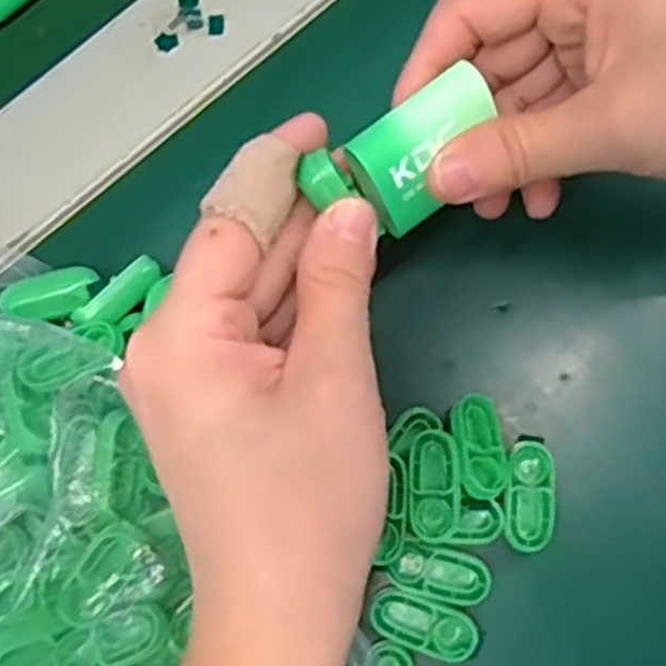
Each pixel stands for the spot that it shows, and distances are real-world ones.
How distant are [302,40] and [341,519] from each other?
19.5cm

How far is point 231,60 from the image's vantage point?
0.307 metres

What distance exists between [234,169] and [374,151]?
40mm

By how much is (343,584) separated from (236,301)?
72mm

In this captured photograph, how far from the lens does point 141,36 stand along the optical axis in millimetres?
310

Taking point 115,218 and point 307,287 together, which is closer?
point 307,287

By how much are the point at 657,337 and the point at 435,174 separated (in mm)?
114

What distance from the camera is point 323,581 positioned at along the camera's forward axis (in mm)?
188

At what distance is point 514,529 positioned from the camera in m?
0.259

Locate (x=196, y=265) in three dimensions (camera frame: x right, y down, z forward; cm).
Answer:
(-3.3, -1.6, 19.7)

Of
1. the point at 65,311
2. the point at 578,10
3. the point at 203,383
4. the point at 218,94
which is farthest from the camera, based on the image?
the point at 218,94

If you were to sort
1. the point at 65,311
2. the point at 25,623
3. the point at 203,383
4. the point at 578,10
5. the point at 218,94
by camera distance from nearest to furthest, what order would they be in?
the point at 203,383, the point at 578,10, the point at 25,623, the point at 65,311, the point at 218,94

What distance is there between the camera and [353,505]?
0.627ft

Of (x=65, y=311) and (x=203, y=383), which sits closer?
(x=203, y=383)

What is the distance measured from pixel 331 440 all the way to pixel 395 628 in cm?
9.9

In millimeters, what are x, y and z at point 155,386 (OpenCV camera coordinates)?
(-41, 12, 192)

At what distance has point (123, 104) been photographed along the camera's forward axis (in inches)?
12.05

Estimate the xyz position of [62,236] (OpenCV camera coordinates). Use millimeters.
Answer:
(-93, -34, 286)

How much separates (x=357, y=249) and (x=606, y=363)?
122mm

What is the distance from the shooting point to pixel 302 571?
186mm

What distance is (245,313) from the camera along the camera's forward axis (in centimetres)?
20.4

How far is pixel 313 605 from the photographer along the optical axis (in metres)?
0.187

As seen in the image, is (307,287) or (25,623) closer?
(307,287)
